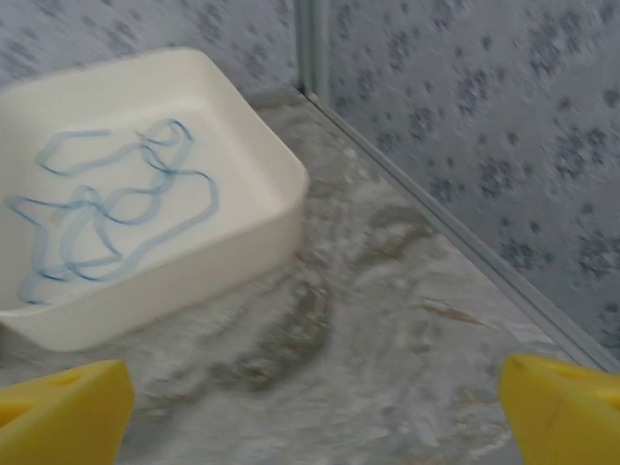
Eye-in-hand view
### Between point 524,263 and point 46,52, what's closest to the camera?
Point 524,263

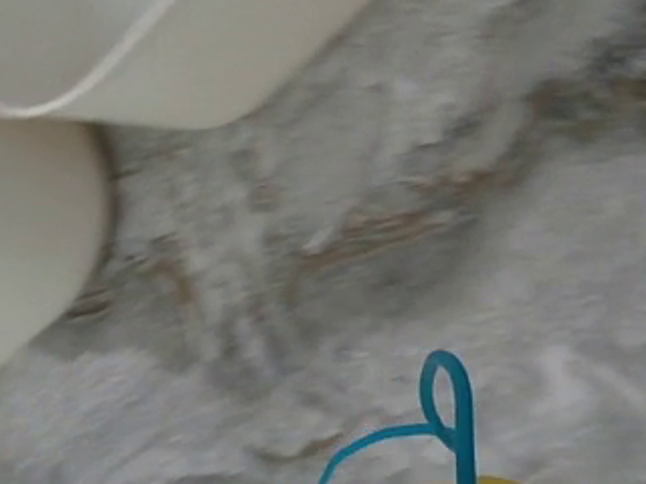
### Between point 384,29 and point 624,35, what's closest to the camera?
Point 624,35

